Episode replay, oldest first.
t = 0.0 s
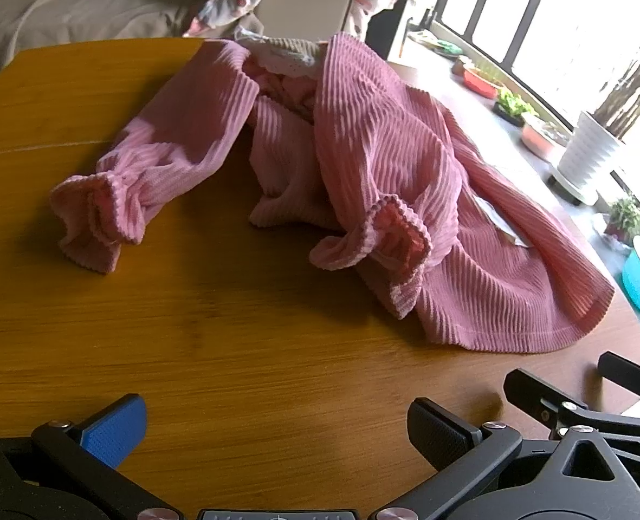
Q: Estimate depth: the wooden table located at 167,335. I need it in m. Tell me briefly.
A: Maybe 0.179 metres.
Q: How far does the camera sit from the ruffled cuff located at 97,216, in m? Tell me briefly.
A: Around 0.180 metres.
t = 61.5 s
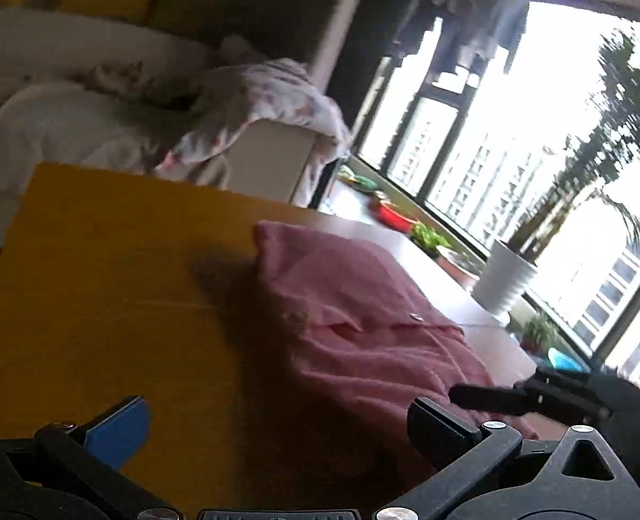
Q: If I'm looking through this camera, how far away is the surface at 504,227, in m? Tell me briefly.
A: The camera is 2.529 metres from the surface at 504,227.
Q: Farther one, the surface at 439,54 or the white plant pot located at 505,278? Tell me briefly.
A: That would be the surface at 439,54.
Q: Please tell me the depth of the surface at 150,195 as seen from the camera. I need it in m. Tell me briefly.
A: Around 0.419 metres.
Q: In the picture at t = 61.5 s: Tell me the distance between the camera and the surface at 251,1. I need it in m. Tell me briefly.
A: 1.488 metres.
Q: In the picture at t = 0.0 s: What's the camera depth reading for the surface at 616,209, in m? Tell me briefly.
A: Roughly 1.565 metres from the viewpoint.
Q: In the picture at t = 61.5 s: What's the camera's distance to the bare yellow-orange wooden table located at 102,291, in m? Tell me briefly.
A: Its depth is about 0.248 metres.
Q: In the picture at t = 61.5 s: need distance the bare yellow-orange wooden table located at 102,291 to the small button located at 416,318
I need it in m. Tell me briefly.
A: My estimate is 0.241 metres.
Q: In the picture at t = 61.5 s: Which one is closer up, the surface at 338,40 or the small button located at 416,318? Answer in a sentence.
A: It looks like the small button located at 416,318 is nearer.
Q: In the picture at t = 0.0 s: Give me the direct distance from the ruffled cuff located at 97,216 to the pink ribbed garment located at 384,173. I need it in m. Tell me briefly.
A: Best guess: 0.157 metres.
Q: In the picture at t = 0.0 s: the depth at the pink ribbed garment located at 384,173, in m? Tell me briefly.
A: It's 0.229 metres away.
